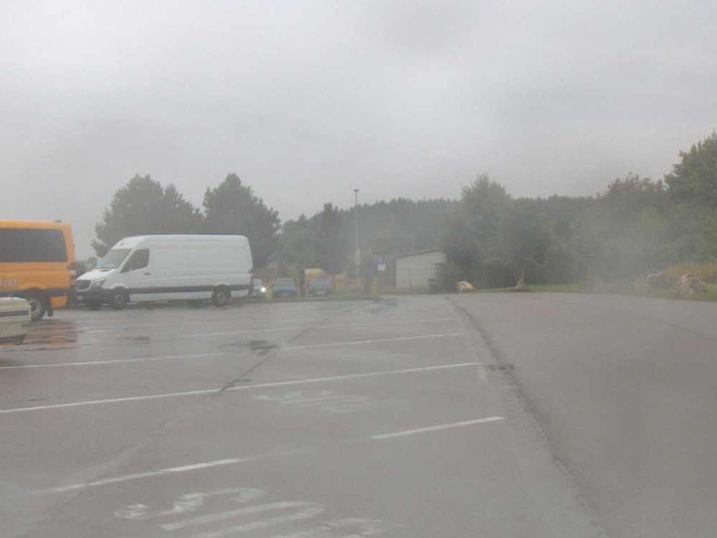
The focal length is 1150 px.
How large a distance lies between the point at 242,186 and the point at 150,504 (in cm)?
4544

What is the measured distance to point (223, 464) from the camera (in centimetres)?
811

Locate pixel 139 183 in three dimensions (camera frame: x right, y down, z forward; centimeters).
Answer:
(-902, -334, 4741)

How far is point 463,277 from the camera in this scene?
258 ft

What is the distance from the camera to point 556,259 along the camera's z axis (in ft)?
210

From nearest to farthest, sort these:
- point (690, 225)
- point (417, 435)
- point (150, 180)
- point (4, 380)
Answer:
point (417, 435) → point (4, 380) → point (150, 180) → point (690, 225)

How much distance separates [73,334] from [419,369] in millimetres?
15502

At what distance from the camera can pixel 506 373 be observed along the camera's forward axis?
13575mm

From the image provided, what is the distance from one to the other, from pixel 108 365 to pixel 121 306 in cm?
2616

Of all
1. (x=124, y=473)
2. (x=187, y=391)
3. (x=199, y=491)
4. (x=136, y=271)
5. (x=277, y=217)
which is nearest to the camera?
(x=199, y=491)

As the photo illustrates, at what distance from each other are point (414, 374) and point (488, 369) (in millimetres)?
1096

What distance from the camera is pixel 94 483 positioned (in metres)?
7.46

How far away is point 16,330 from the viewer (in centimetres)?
1545

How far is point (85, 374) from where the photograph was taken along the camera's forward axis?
45.5 feet

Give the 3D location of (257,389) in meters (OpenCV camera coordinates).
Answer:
(-1.09, 1.24, 12.45)

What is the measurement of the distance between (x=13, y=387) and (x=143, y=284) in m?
28.9

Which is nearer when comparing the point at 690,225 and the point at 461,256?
the point at 690,225

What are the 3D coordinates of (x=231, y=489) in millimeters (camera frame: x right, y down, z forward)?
(-807, 1336, 7350)

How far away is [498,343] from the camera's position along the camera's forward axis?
17799mm

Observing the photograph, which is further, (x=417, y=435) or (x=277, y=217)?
(x=277, y=217)

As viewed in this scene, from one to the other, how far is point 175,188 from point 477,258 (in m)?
33.8

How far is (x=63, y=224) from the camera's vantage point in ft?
91.0

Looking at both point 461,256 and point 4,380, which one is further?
point 461,256
